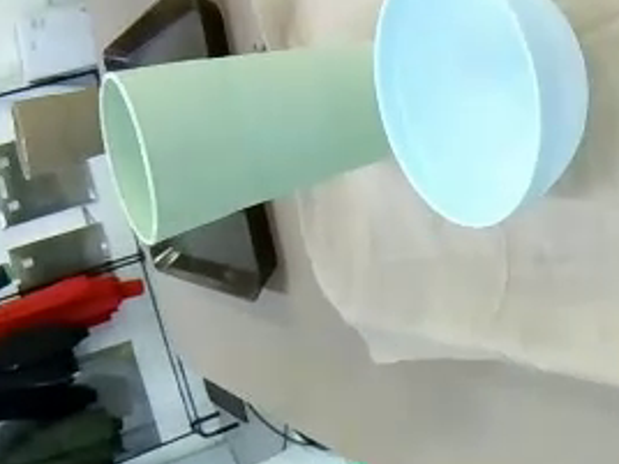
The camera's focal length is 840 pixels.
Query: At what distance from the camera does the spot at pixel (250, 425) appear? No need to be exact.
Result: 438 cm.
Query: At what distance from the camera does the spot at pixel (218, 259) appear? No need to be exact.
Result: 89 cm.
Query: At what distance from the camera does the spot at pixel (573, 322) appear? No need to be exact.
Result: 37 cm.
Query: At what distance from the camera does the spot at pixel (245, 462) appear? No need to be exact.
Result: 461 cm.
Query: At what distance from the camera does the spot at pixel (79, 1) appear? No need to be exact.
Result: 420 cm.
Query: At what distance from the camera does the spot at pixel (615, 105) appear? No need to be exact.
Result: 33 cm.
